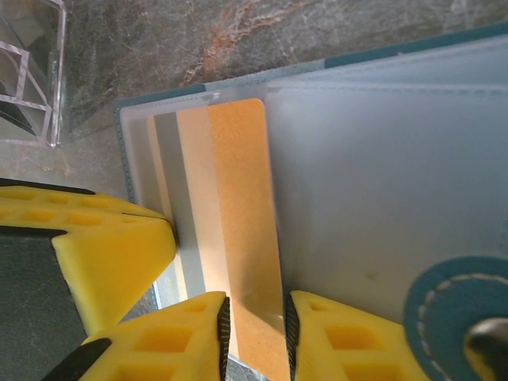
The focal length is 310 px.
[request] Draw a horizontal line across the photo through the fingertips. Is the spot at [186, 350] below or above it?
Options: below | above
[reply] below
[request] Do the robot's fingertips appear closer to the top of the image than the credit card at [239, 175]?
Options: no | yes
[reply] no
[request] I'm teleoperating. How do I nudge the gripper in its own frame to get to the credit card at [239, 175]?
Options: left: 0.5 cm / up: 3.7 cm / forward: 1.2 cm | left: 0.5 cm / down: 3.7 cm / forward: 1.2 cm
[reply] left: 0.5 cm / up: 3.7 cm / forward: 1.2 cm
